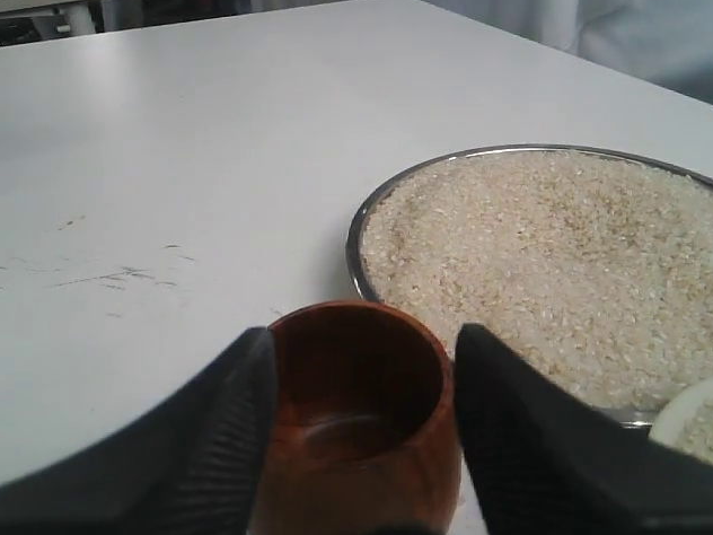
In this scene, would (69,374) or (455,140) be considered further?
(455,140)

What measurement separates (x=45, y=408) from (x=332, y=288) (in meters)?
0.15

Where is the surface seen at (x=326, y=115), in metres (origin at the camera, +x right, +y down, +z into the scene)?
(-0.029, -0.148, 0.537)

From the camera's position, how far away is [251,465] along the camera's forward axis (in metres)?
0.10

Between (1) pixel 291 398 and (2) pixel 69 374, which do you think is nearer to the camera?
(1) pixel 291 398

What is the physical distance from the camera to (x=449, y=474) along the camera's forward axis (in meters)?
0.17

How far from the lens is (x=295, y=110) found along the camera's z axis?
554 millimetres

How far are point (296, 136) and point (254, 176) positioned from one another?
0.266ft

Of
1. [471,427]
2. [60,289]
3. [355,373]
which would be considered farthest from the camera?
[60,289]

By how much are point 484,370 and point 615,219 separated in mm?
255

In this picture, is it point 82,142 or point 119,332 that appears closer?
point 119,332

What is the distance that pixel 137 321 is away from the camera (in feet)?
1.02

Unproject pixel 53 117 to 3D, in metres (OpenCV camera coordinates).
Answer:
(-0.305, -0.151, 0.559)

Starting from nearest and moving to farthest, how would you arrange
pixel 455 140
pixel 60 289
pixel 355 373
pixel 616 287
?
pixel 355 373 → pixel 616 287 → pixel 60 289 → pixel 455 140

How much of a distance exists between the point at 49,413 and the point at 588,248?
28.4 cm

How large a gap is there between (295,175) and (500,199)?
182mm

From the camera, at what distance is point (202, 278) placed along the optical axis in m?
0.34

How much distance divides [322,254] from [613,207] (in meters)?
0.17

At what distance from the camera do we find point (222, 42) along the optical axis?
0.76 meters

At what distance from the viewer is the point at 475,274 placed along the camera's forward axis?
0.27 m

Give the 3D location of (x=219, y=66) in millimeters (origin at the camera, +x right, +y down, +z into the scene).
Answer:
(-168, -247, 674)

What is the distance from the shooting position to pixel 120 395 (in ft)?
0.89

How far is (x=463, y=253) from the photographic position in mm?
282
